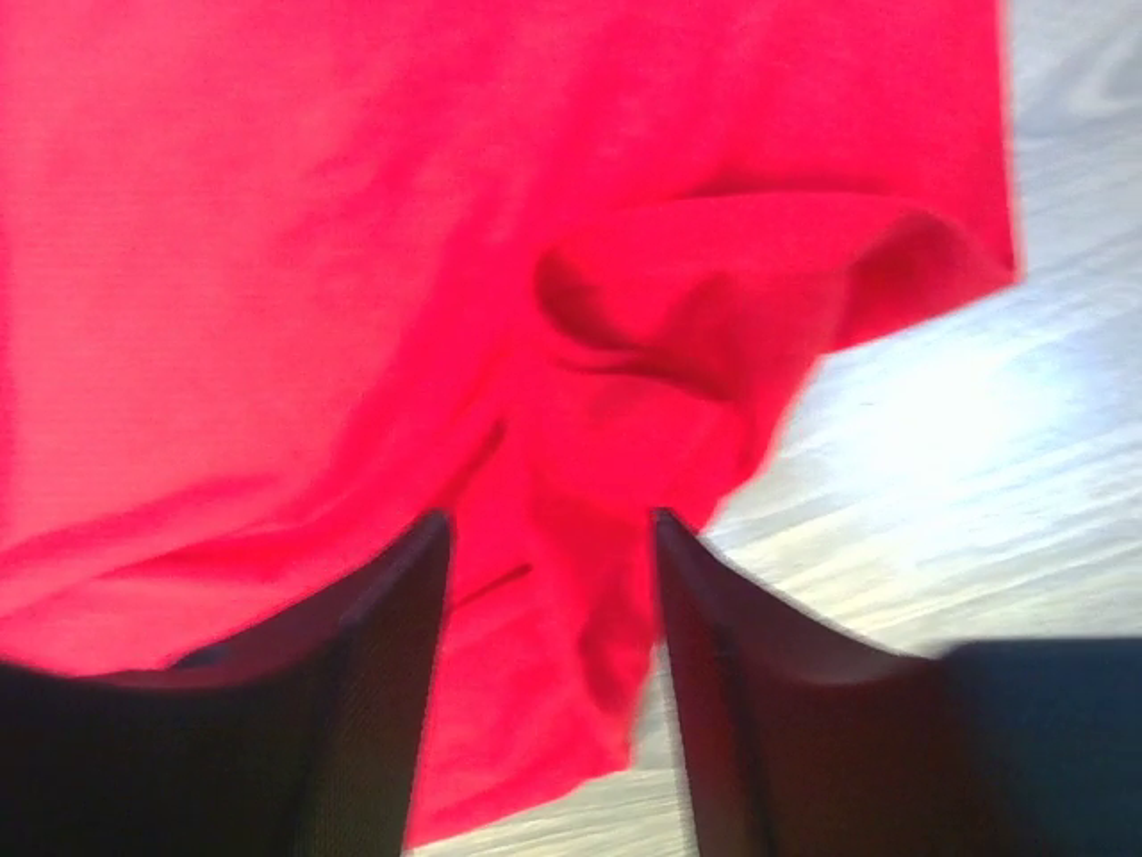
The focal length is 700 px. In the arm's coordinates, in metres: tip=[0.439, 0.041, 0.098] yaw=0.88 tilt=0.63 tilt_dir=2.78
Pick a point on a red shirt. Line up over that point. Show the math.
Red shirt: pixel (354, 266)
Where the gripper would land: (609, 433)
Error right in the picture ≈ -0.085 m
Error up in the picture ≈ 0.051 m
Picture right, in the arm's axes = (cos(yaw), sin(yaw)) = (cos(0.88), sin(0.88)) = (0.637, 0.771)
Picture up, in the arm's axes = (-sin(yaw), cos(yaw)) = (-0.771, 0.637)
Move = error right × picture right + error up × picture up = -0.085 × (0.637, 0.771) + 0.051 × (-0.771, 0.637) = (-0.093, -0.033) m
New position = tip + move = (0.439, 0.041) + (-0.093, -0.033) = (0.346, 0.008) m
Distance to move = √((-0.093)² + (-0.033)²) = 0.099 m
Already lined up (within 0.02 m)? 0.099 ≥ 0.02, so no
